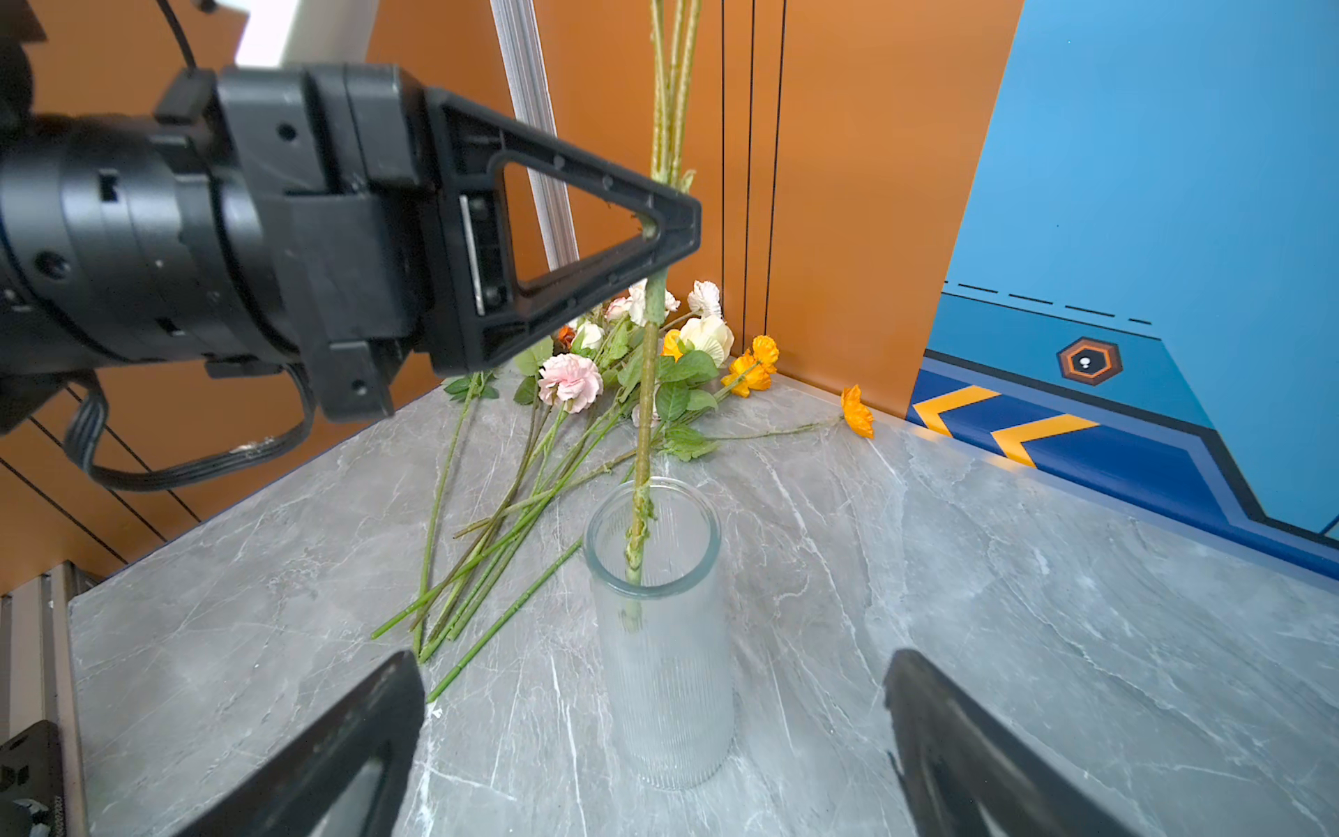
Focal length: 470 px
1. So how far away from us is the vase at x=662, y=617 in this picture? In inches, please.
Somewhere near 8.5 inches.
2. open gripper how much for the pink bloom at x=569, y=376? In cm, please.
roughly 7.7 centimeters
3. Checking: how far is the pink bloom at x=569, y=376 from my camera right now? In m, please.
That's 0.571 meters.
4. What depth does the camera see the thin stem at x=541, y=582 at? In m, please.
The camera is 0.440 meters from the thin stem at x=541, y=582.
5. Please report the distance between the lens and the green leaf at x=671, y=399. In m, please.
Maybe 0.574 meters.
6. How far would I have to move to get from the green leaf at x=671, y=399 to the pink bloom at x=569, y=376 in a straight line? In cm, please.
12.7 centimeters or so.
